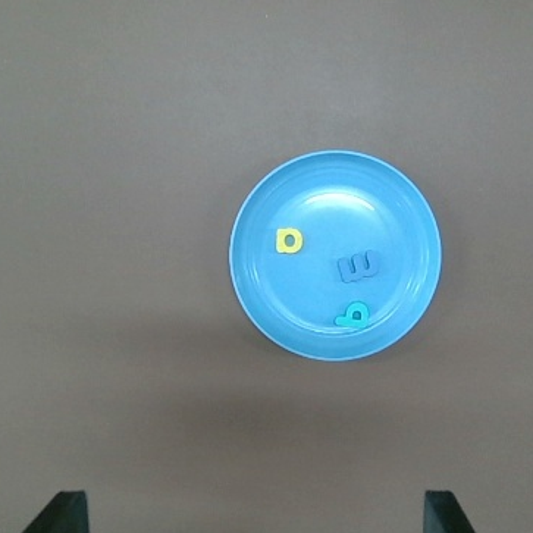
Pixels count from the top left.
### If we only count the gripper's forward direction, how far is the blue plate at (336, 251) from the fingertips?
0.391 metres

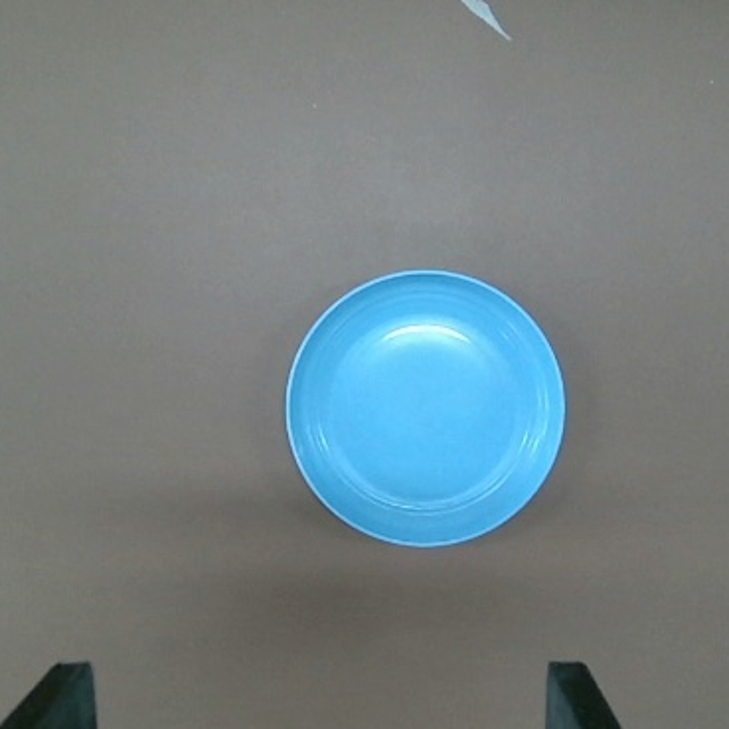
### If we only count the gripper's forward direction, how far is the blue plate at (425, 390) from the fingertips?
0.399 metres

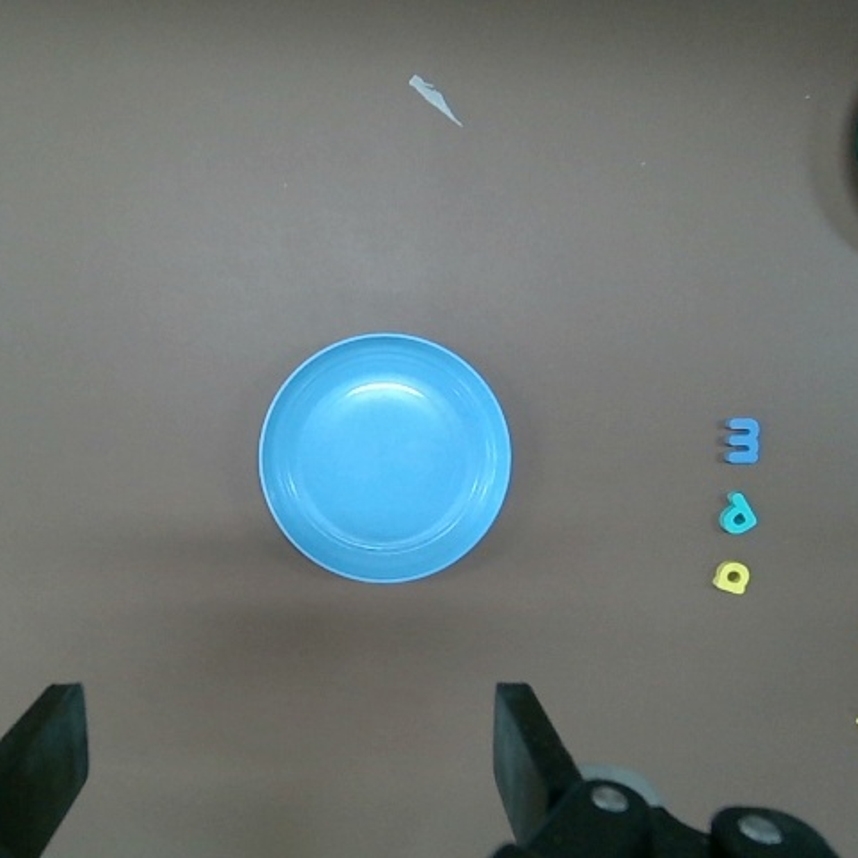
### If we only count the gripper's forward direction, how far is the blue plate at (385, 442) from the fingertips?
0.399 metres

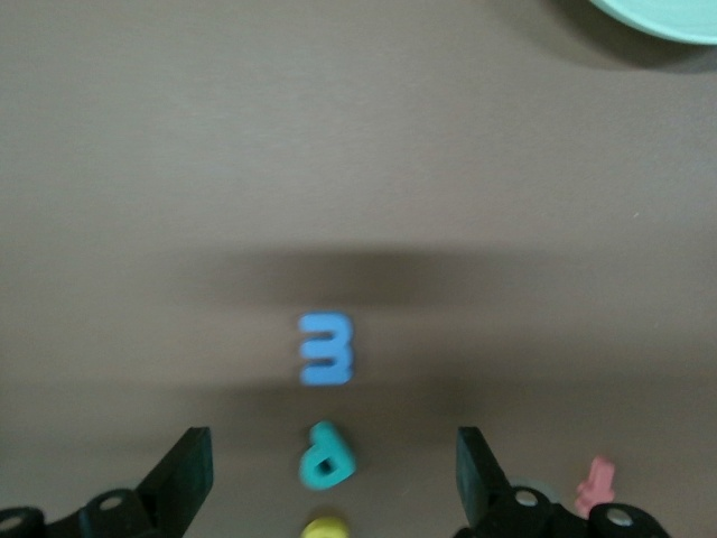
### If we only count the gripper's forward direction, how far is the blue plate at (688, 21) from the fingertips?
0.046 metres

